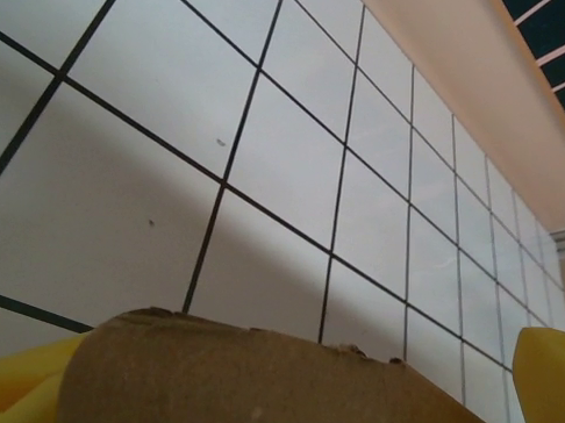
**Question:** Give the distance from the end effector fingertips to the cardboard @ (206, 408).
**Answer:** The cardboard is 43 millimeters away.

